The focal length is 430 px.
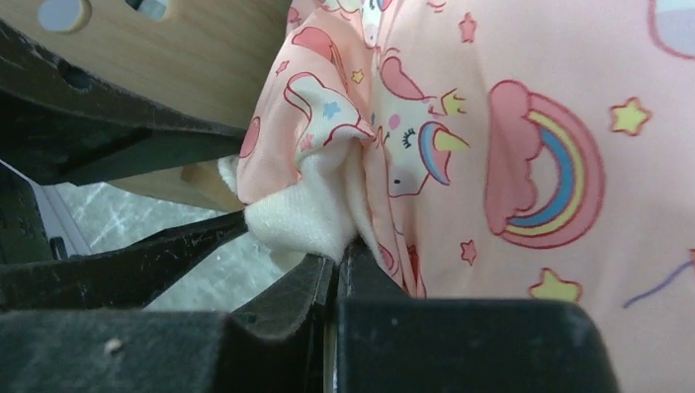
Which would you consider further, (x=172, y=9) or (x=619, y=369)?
(x=172, y=9)

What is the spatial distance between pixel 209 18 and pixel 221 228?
12.3cm

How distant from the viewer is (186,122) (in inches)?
5.63

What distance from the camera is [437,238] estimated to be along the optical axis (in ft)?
0.330

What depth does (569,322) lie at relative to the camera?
1.28 inches

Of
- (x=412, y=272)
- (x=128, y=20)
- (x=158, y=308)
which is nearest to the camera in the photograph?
(x=412, y=272)

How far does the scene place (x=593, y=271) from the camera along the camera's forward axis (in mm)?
78

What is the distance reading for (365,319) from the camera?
0.033 meters

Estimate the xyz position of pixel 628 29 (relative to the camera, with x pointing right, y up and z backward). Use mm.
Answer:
(51, 30, -75)

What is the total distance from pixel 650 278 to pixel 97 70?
0.206 meters

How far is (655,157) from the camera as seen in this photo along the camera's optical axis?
0.230 feet

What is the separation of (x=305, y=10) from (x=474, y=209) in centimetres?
16.1

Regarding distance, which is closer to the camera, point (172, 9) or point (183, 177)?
point (172, 9)

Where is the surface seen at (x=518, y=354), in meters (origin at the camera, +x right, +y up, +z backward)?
(0.013, -0.012, -0.031)

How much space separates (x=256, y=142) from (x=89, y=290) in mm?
58

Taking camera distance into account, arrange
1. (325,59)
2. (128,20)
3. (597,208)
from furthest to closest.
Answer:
(128,20) > (325,59) > (597,208)

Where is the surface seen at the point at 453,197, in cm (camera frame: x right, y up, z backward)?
(2.4, 0.0, -9.7)

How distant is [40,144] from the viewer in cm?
11.5

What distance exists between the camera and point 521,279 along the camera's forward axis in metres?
0.088

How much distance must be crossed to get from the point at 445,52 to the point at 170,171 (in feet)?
0.564

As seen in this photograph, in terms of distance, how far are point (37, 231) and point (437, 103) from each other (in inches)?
5.05

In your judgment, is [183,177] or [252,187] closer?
[252,187]

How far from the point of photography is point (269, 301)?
8.5 cm
